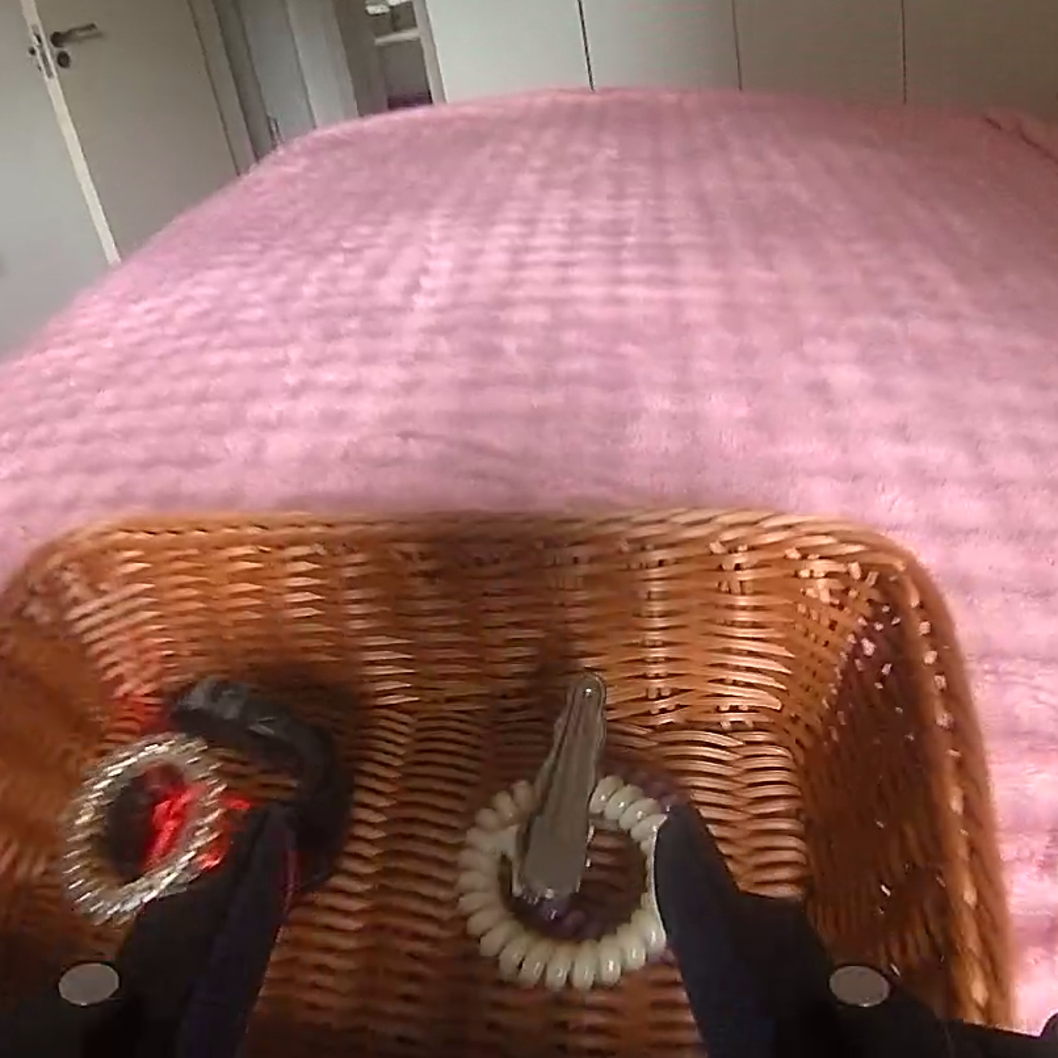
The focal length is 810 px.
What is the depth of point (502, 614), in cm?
24.1
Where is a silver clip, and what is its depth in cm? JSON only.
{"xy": [565, 790], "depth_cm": 18.9}
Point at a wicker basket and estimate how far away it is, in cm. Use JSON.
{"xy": [899, 645], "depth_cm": 18.4}
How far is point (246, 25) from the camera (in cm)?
287.0
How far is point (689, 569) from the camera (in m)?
0.221
